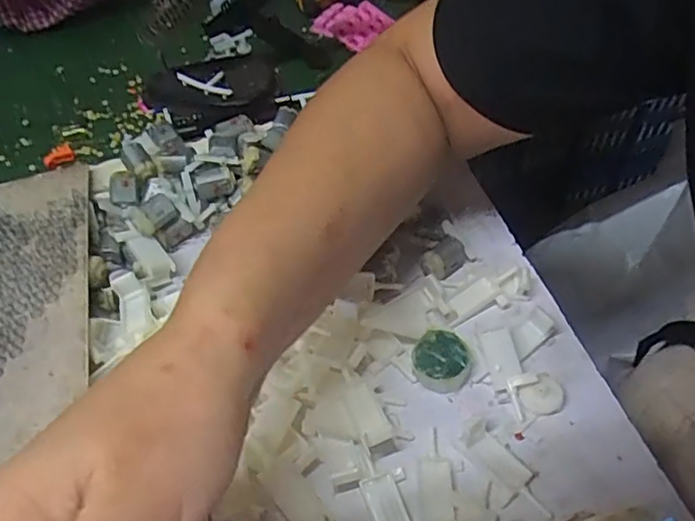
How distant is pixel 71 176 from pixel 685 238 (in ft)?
2.12

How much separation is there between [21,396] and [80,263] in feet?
0.31

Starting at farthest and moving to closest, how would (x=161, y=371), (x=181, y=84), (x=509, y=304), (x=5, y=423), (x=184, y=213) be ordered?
(x=181, y=84) → (x=184, y=213) → (x=509, y=304) → (x=5, y=423) → (x=161, y=371)

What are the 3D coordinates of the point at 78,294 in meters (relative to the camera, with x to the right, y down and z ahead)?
(-0.159, 0.020, 0.355)

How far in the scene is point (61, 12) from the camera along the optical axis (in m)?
0.62

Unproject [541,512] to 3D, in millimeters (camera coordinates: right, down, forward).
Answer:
(97, 126, 300)

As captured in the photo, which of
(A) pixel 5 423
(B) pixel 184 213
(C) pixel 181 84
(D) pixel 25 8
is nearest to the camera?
(A) pixel 5 423

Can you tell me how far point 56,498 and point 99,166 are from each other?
356 mm

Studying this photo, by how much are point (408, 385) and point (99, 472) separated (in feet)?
0.70

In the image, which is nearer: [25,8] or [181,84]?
[181,84]

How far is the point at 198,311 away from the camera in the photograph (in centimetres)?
20.8

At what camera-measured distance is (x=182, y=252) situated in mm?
430

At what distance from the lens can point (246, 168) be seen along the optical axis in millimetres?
425

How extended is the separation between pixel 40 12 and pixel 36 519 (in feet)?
2.00

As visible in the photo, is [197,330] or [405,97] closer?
[197,330]

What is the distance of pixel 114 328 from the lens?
1.185 feet

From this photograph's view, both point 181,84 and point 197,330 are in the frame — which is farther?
point 181,84

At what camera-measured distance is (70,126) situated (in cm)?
50.7

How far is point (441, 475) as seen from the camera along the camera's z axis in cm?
31.1

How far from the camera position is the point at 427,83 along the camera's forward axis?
0.32 meters

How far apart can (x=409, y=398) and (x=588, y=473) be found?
0.329 ft

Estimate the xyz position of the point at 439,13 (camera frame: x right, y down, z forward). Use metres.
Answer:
(0.049, -0.132, 0.319)

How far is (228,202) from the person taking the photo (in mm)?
436
